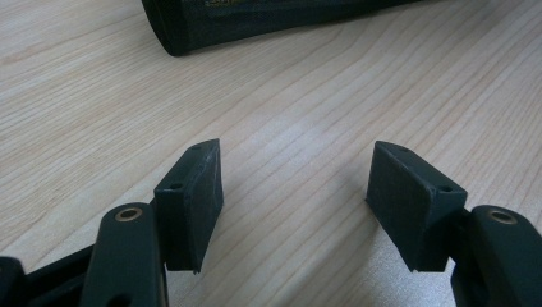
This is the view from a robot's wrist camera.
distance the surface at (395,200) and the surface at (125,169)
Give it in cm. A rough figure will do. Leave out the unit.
10
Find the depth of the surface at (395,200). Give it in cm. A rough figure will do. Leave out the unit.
8
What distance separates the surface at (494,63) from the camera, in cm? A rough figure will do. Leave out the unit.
14
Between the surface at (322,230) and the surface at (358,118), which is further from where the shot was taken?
surface at (358,118)
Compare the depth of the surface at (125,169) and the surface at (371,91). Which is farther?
surface at (371,91)
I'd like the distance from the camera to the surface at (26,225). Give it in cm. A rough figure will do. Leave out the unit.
10
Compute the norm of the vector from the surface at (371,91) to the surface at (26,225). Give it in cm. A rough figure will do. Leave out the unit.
15
